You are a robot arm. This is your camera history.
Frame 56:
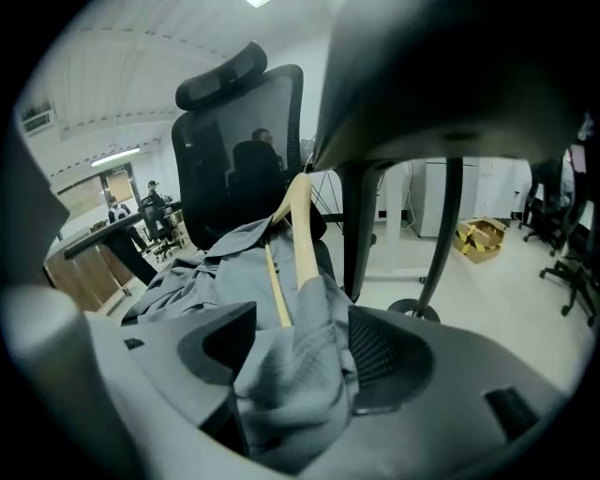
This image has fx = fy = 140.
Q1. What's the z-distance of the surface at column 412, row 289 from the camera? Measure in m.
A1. 0.667

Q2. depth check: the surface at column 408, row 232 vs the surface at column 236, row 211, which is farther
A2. surface at column 408, row 232

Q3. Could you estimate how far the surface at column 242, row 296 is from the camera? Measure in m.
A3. 0.191

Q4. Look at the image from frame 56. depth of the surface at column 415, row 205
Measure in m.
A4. 1.113

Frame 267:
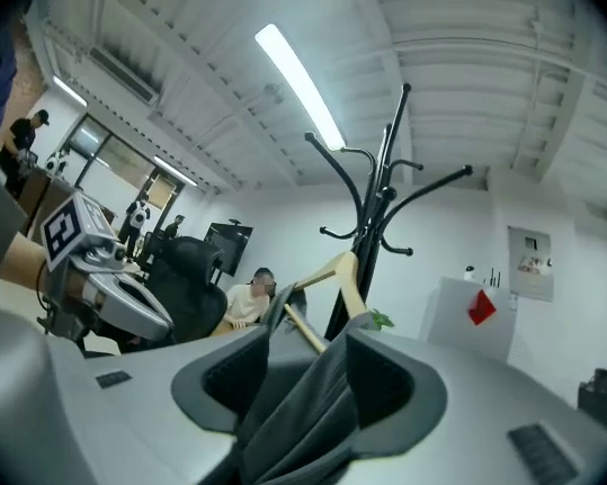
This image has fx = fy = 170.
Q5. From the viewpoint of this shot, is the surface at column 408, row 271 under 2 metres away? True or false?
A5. true

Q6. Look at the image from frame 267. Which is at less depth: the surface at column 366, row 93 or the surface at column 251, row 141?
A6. surface at column 366, row 93

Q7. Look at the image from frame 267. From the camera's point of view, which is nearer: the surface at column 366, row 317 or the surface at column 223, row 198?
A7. surface at column 366, row 317

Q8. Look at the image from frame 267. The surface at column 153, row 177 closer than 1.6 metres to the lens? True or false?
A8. false

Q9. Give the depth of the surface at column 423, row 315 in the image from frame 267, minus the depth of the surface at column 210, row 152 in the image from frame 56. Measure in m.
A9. 0.800

